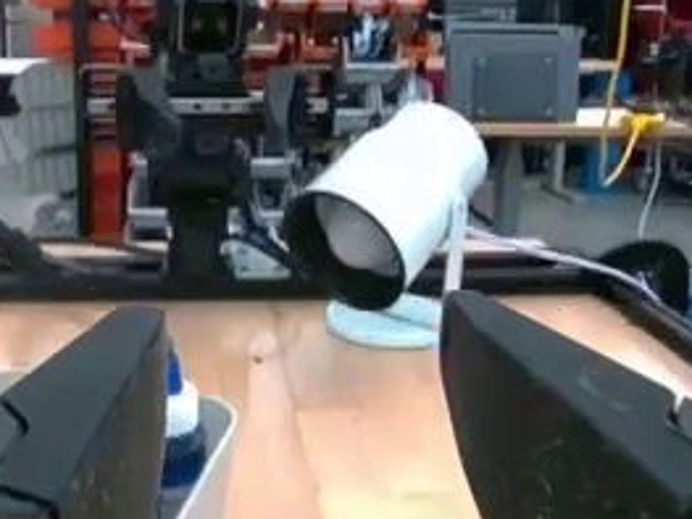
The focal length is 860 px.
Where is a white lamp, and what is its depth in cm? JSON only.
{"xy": [374, 214], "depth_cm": 56.3}
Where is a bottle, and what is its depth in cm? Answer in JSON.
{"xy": [188, 451], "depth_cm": 33.9}
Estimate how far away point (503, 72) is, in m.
2.11
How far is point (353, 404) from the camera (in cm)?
54.1
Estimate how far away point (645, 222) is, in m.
3.14
